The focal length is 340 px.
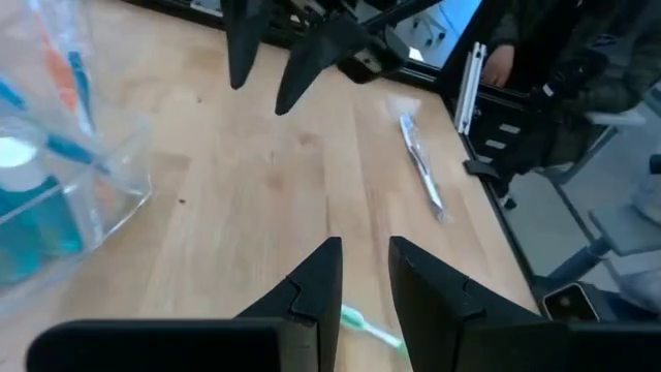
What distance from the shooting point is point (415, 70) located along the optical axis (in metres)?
0.622

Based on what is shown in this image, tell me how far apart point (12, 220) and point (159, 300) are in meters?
0.098

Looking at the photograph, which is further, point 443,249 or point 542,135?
point 542,135

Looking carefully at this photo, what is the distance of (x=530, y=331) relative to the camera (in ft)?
0.134

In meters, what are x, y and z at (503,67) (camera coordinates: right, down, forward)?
(0.338, -0.241, 0.659)

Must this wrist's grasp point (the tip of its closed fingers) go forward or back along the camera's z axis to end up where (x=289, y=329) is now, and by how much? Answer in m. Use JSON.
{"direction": "back", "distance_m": 0.071}

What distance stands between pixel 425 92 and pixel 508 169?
302mm

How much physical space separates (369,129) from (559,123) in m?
0.471

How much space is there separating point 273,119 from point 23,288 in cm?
27.9

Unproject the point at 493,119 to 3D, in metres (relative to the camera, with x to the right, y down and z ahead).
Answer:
(0.316, -0.138, 0.658)

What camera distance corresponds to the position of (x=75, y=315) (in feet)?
0.702

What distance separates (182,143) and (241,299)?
176 mm

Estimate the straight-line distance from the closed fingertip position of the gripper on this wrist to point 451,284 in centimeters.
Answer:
4.1

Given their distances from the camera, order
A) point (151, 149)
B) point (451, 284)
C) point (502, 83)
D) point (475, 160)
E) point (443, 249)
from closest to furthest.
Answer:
point (451, 284) < point (151, 149) < point (443, 249) < point (475, 160) < point (502, 83)

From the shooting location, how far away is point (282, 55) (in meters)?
0.523

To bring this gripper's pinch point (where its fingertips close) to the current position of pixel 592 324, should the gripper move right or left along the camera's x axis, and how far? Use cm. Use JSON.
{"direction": "right", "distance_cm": 1.7}

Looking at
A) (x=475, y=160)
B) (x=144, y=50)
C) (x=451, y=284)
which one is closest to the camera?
(x=451, y=284)

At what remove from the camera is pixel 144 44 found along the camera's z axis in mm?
424

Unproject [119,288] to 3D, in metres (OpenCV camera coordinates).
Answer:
(-0.150, 0.070, 0.233)

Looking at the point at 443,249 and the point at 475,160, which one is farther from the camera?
the point at 475,160

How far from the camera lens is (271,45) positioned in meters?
0.532

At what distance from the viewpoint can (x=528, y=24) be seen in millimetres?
669

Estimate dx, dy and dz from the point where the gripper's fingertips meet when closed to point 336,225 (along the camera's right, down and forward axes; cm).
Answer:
(-0.7, 1.7, 22.5)

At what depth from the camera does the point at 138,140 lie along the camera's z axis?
32.4 centimetres

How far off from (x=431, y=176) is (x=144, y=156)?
0.330 m

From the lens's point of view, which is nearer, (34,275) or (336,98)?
(34,275)

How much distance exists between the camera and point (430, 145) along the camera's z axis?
0.493 metres
